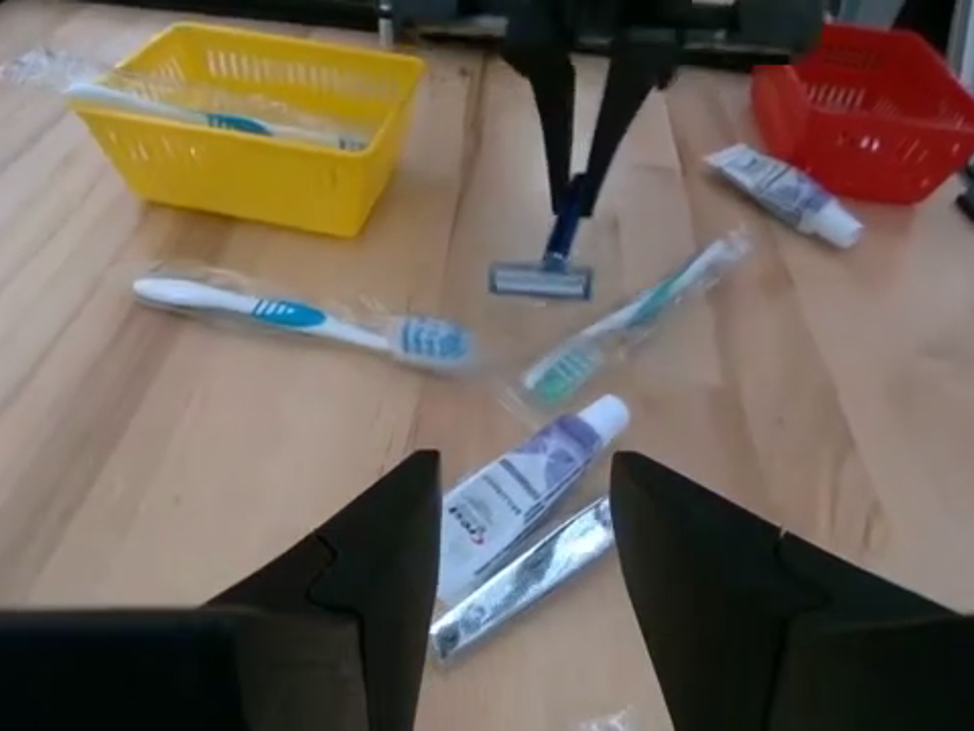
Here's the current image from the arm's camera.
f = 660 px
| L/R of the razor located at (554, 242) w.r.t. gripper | right |
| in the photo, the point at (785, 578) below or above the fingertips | below |
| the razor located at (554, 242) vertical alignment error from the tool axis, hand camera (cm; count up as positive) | 0.6 |
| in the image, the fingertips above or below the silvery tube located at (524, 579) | above |
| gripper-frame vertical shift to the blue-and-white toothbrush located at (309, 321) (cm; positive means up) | -2.2 |
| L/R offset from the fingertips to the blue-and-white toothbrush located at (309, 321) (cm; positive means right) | -8.1 |
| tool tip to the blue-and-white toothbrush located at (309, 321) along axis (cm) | 17.9 |
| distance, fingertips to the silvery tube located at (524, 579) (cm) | 11.6 |
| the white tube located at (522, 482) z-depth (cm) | 23.4 |
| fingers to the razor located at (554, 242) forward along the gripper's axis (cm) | 21.7 |
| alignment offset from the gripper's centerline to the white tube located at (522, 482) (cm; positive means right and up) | 0.8, -6.1 |
